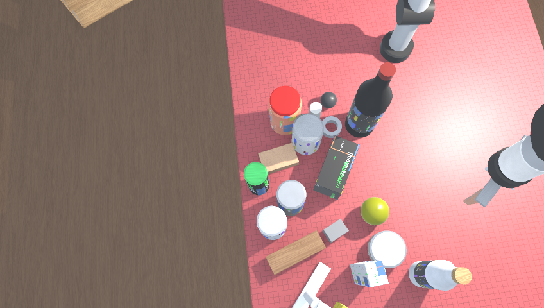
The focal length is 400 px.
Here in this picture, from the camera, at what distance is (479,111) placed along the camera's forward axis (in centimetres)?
105.8

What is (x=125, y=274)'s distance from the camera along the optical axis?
1764mm

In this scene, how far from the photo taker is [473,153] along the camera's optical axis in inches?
40.49

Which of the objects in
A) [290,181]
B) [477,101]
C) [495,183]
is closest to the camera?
[495,183]

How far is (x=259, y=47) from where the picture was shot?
1128 mm

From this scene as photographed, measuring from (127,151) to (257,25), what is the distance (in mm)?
1063

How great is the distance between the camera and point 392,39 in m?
1.051

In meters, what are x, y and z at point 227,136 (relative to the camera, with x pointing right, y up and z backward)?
(-0.212, 0.081, -1.924)

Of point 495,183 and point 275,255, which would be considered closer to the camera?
point 495,183

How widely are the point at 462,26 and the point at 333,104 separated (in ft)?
1.463

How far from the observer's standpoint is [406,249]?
0.938 metres

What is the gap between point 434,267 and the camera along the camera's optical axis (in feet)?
2.664

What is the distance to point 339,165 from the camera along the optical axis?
0.951m

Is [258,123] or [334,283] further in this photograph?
[258,123]

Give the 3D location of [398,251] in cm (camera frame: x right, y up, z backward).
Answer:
(29.2, -22.6, -93.4)

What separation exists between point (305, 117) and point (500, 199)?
0.524 m

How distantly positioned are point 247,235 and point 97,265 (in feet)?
3.610
